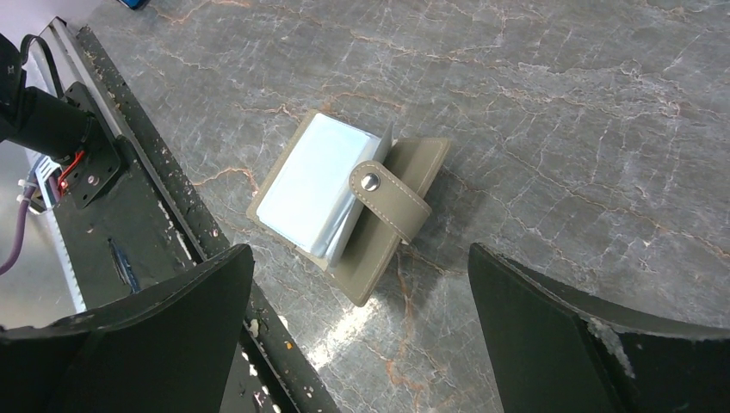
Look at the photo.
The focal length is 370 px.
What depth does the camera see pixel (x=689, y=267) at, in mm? 185 mm
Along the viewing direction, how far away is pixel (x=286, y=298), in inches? 10.5 in
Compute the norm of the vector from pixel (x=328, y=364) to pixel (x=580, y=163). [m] 0.200 m
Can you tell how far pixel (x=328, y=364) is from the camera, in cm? 24.1 cm
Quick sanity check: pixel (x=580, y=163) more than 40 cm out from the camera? nope
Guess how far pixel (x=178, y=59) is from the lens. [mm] 420 mm
